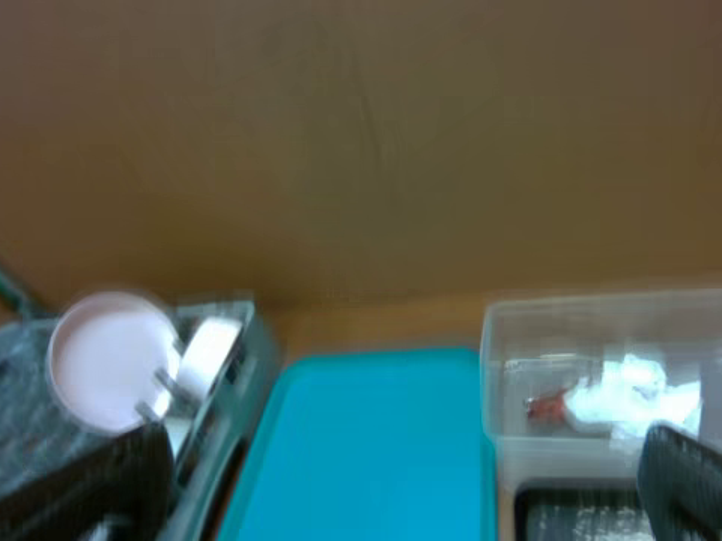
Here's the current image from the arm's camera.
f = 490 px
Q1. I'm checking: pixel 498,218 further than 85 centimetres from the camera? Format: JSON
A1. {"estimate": false}

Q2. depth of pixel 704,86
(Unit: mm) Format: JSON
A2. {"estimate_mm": 493}

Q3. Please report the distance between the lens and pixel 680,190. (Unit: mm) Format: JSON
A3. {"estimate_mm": 577}

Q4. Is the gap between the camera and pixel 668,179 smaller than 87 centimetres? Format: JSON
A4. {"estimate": true}

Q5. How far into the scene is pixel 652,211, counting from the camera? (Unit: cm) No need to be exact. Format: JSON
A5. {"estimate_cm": 60}

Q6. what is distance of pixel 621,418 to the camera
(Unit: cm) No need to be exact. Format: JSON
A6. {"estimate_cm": 49}

